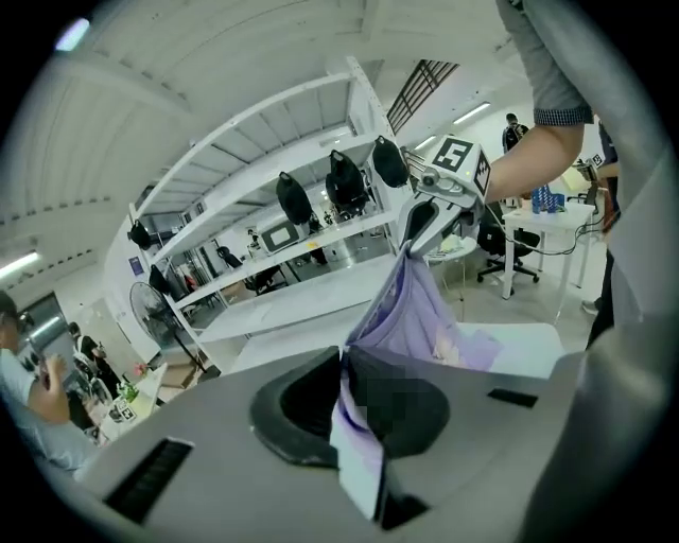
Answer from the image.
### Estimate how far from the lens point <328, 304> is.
990 mm

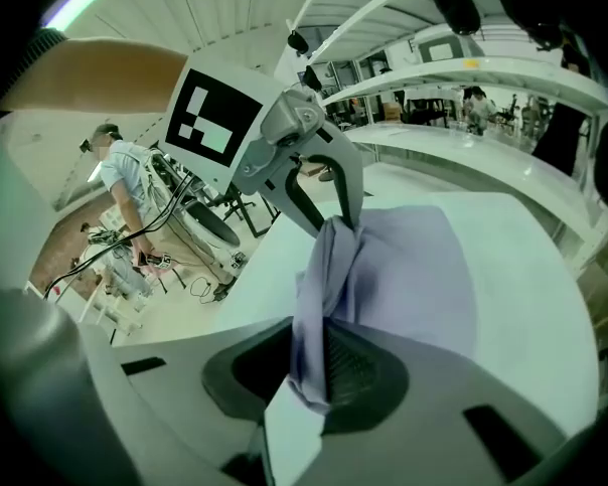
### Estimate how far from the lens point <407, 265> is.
171 mm

